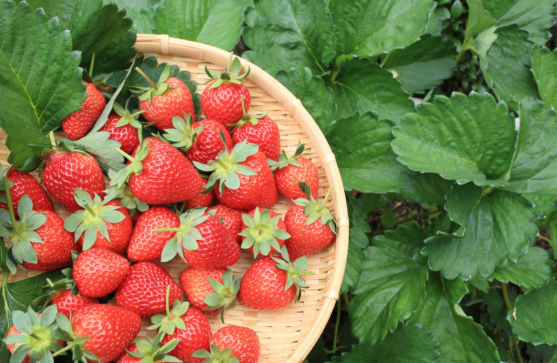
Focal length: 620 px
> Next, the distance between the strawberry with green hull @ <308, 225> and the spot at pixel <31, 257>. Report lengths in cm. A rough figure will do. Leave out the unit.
16
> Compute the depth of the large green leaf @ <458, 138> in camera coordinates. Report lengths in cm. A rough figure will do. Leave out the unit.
42
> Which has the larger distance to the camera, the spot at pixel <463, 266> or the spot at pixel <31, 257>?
spot at pixel <463, 266>
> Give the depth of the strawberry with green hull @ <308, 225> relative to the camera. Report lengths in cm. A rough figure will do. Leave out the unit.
37
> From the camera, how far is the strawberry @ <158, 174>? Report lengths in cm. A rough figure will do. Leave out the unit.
34
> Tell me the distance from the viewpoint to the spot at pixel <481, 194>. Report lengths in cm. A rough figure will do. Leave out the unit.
43
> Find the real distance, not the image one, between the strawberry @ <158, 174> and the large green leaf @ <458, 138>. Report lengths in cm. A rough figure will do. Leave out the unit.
20
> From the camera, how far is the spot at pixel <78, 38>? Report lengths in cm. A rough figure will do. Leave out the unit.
37
